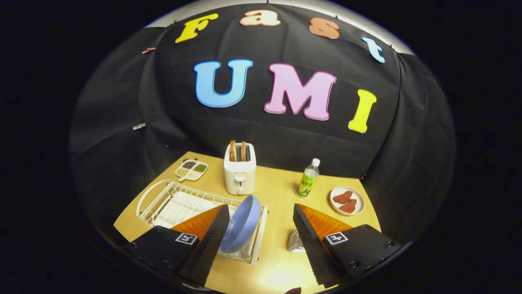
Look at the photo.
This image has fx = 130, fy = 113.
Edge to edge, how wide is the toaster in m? I'd put it at 0.112 m.
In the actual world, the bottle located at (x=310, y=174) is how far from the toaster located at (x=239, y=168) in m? ~0.263 m
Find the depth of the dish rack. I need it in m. It's roughly 0.415 m from the lens.
